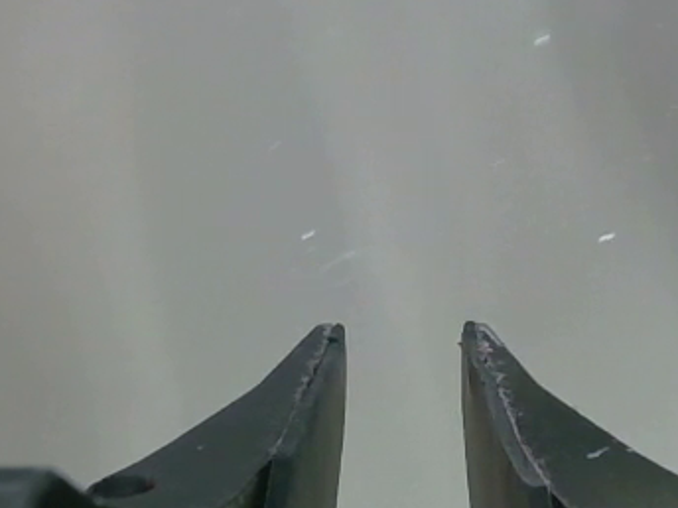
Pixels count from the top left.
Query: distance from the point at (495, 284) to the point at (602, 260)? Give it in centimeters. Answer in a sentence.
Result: The direct distance between the point at (495, 284) and the point at (602, 260) works out to 5.7 cm.
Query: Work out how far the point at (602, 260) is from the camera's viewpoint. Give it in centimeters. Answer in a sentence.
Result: In camera coordinates, the point at (602, 260) has a depth of 37.4 cm.
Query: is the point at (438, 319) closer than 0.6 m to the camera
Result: Yes
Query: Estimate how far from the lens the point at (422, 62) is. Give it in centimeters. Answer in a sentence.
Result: In this image, the depth of the point at (422, 62) is roughly 37.5 cm.
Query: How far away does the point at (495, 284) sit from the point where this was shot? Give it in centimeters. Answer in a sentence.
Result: In this image, the depth of the point at (495, 284) is roughly 36.7 cm.
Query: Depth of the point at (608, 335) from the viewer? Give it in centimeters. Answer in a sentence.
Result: The point at (608, 335) appears at a camera distance of 37.1 cm.
